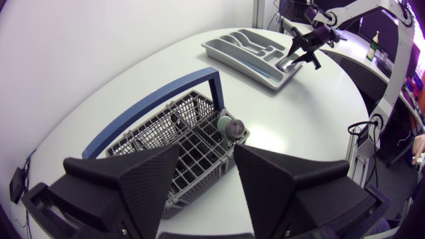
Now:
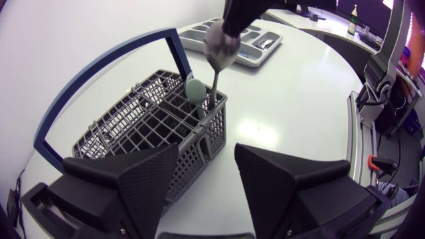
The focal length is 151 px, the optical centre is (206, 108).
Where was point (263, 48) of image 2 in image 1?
[284, 69]
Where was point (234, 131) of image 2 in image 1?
hidden
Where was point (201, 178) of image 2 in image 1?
[216, 187]
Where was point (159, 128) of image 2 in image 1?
[192, 151]
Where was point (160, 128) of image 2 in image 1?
[193, 151]
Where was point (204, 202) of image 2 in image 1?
[216, 207]
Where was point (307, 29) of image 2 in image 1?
[327, 50]
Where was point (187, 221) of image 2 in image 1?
[200, 220]
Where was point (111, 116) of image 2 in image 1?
[146, 128]
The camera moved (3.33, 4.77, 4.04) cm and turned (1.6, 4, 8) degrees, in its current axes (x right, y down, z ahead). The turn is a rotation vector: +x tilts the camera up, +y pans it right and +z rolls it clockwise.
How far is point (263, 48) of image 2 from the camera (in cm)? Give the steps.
Match in image 1: (284, 69)
Lens distortion: too large to triangulate
Depth ≈ 48.8 cm
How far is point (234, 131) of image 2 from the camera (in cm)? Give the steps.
Match in image 1: hidden, so can't triangulate
Depth ≈ 29.4 cm
